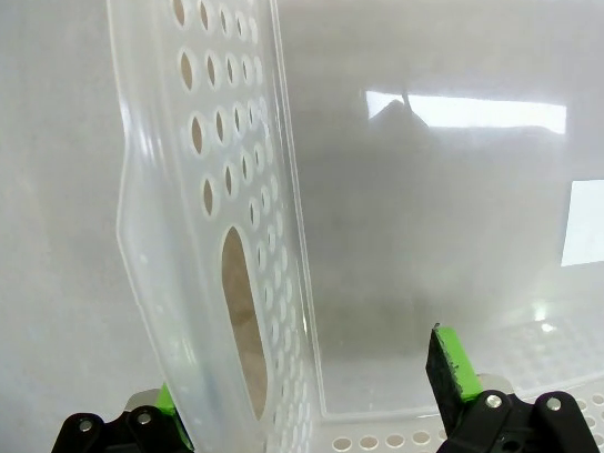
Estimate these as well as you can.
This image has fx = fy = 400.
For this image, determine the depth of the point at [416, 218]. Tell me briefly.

The camera is 13.7 cm from the point at [416, 218].

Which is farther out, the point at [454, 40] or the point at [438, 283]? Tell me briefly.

It's the point at [438, 283].

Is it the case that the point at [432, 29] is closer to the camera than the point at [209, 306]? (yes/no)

no

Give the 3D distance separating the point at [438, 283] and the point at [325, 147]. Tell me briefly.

I get 6.7 cm.

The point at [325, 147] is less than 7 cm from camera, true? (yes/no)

no

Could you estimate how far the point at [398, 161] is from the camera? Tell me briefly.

It's about 13.0 cm away.

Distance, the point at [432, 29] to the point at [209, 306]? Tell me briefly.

It's about 10.5 cm.

